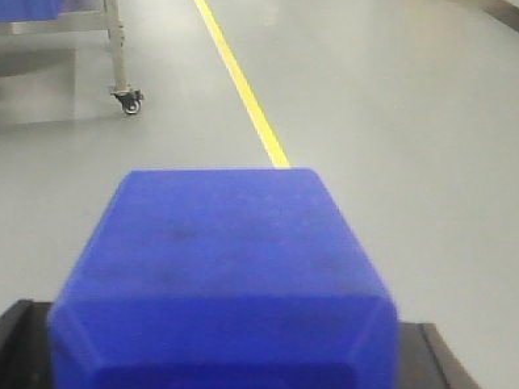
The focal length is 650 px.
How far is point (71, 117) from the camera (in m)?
2.300
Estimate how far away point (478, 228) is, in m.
1.771
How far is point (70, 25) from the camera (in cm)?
213.3
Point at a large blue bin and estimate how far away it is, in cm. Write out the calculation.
Pixel: (224, 316)
Endpoints: (54, 366), (394, 366)
Size in pixels = 394 - 54 = 340 px
True size: about 4.4 cm
Depth = focal length * true size / size in pixels = 650 * 4.4 / 340 = 8.4 cm
